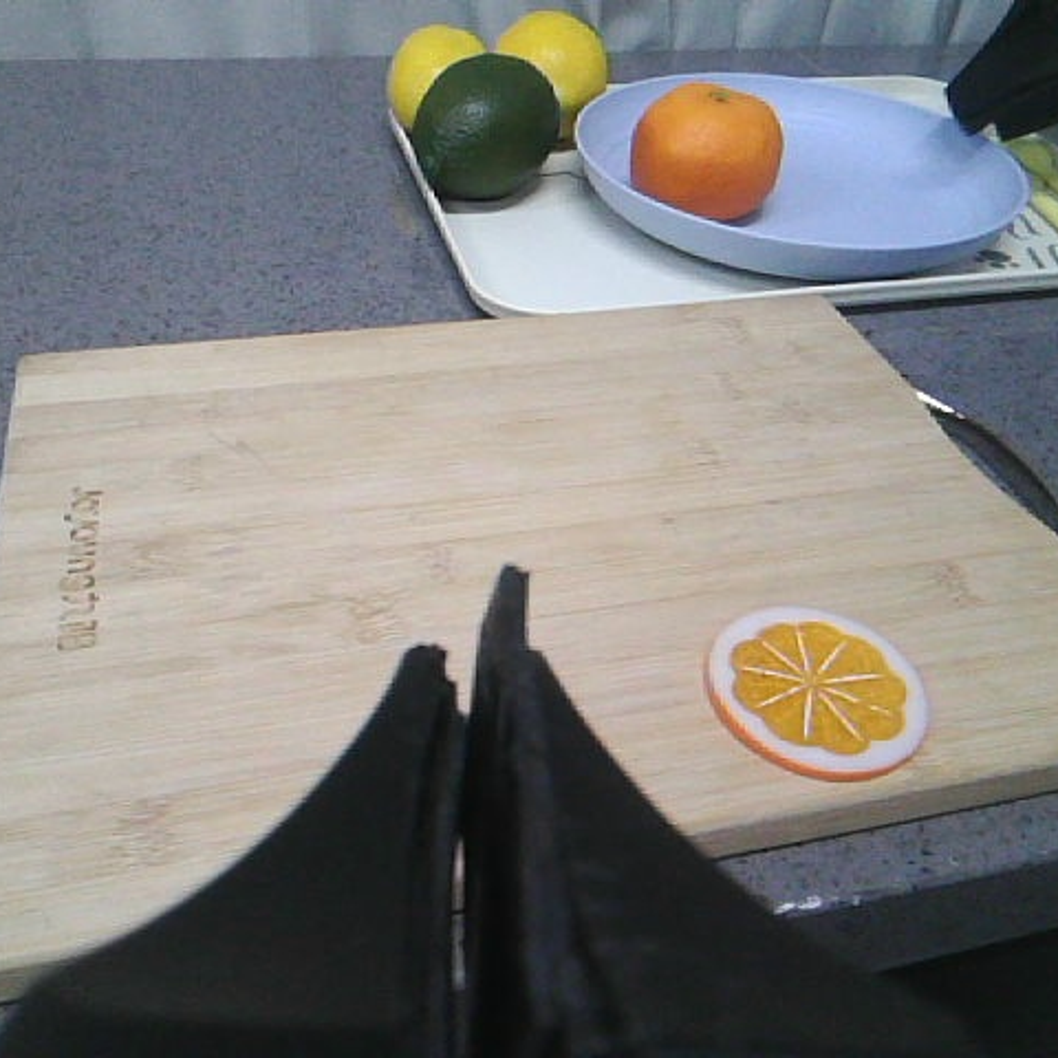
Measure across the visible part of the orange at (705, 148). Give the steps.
Physical size: about 7.1 cm
Opposite edges: (638, 128), (779, 171)
Apparent size = sqrt((779 - 638)^2 + (171 - 128)^2) = 147 px
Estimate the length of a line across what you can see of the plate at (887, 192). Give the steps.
Physical size: about 21.5 cm
Opposite edges: (578, 148), (1022, 207)
Apparent size = sqrt((1022 - 578)^2 + (207 - 148)^2) = 448 px
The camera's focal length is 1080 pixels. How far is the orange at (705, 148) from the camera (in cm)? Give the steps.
Distance from the camera = focal length * physical size / apparent size = 1080 * 7.1 / 147 = 52.2 cm
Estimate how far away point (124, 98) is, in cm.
65.9
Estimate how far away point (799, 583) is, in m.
0.329
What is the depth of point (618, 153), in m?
0.577
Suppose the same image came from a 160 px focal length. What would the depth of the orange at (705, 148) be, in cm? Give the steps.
Distance from the camera = focal length * physical size / apparent size = 160 * 7.1 / 147 = 7.7 cm
